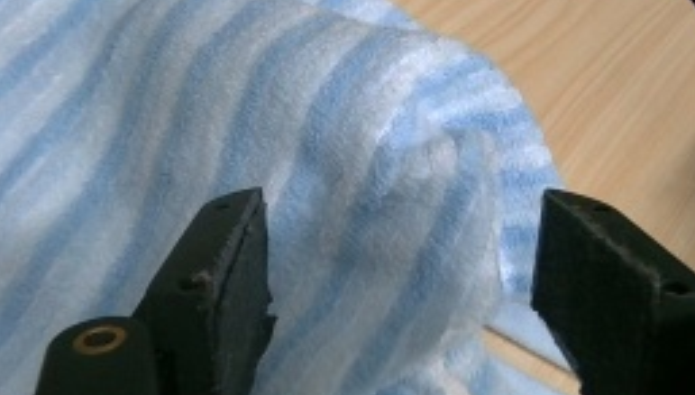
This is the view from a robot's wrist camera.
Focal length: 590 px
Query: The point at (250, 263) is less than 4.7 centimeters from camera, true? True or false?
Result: False
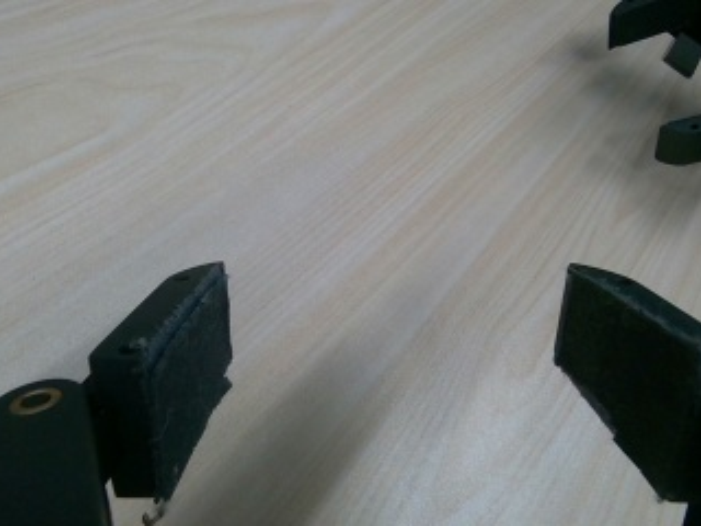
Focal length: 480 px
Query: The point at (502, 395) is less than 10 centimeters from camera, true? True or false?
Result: False
